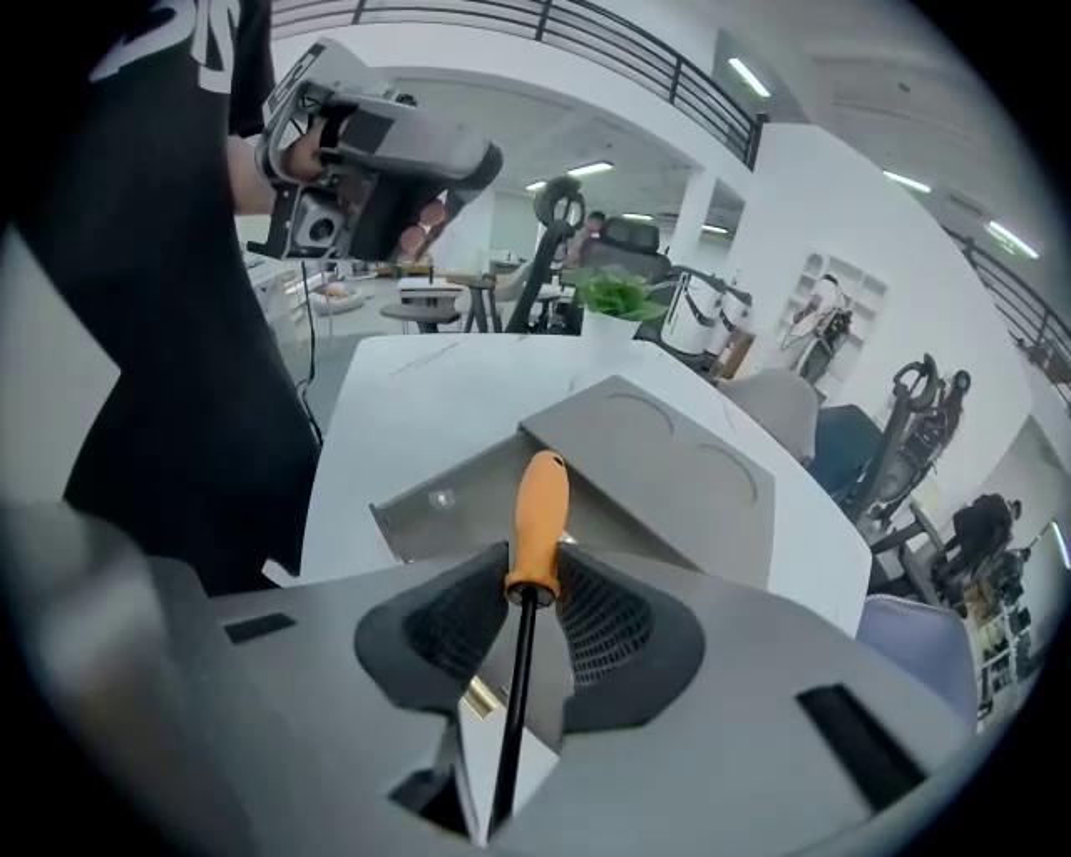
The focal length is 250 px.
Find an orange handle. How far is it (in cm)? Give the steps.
Pixel: (544, 486)
Edge pixels: (516, 521), (565, 526)
Size in the image = √((565 - 516)² + (526 - 521)²) = 49 px
Real size ≈ 2.2 cm
Distance from the camera = focal length · real size / size in the image = 250 · 2.2 / 49 = 11.2 cm
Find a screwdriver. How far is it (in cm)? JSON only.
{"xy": [532, 588], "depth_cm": 9.2}
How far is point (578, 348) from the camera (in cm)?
49.3
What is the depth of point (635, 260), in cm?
115.1
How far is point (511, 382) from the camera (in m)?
0.35
